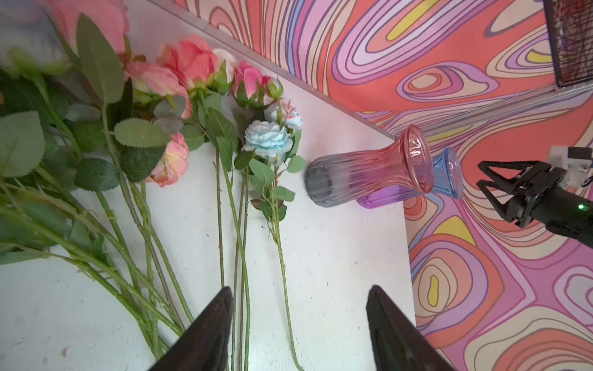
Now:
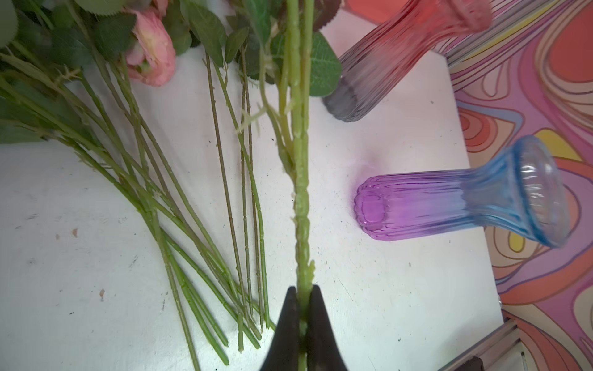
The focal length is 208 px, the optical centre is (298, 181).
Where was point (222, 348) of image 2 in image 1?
out of view
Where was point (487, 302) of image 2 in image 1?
hidden
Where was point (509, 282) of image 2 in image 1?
[426, 329]
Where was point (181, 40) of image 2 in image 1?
[194, 140]
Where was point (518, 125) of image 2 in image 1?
[440, 208]
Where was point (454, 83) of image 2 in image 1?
hidden
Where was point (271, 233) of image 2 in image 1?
[254, 319]
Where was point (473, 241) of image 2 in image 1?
[405, 298]
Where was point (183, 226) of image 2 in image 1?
[180, 331]
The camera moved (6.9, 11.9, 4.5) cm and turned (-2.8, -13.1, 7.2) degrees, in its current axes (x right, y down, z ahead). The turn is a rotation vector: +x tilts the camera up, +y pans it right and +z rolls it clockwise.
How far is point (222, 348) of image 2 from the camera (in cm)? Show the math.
Same point in image 1: out of view, so can't triangulate
Depth ~ 24.4 cm
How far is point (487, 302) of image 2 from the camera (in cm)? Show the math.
Same point in image 1: hidden, so can't triangulate
Depth ~ 50.1 cm
